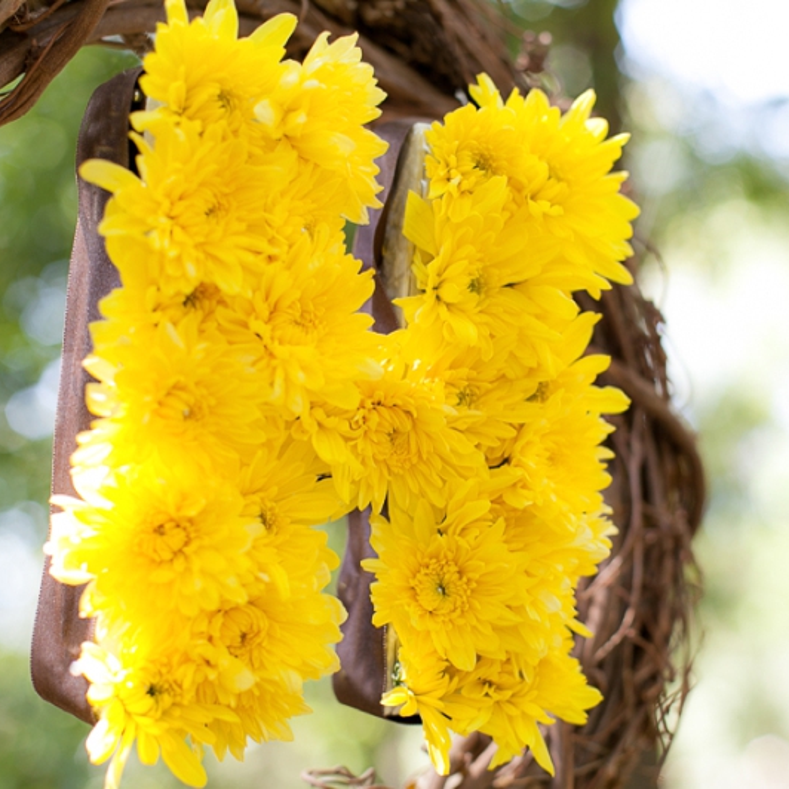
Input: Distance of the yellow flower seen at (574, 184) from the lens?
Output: about 39.9 centimeters
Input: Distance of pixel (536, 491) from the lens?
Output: about 38.7 centimeters
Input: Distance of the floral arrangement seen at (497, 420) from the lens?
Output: about 38.7 centimeters
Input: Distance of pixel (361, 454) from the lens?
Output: about 36.0 centimeters
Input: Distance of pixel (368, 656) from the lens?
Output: about 41.6 centimeters
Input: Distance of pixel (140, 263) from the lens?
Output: about 32.1 centimeters
